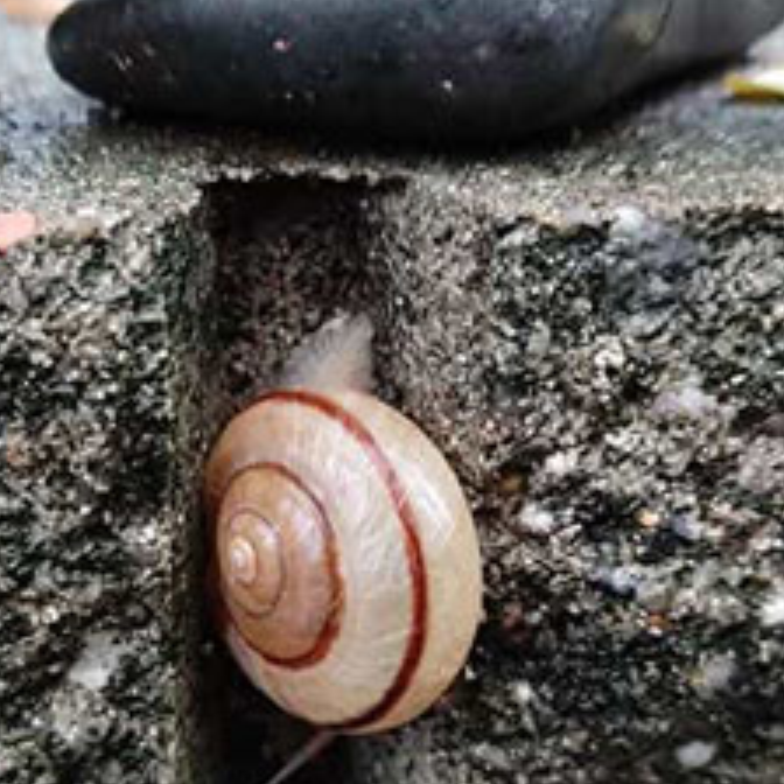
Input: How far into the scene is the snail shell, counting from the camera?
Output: 0.215 metres
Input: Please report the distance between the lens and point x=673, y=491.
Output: 0.218 metres
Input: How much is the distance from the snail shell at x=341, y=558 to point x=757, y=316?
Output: 0.044 metres
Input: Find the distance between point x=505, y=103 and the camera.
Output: 0.226 metres
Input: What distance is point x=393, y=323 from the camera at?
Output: 0.229 metres
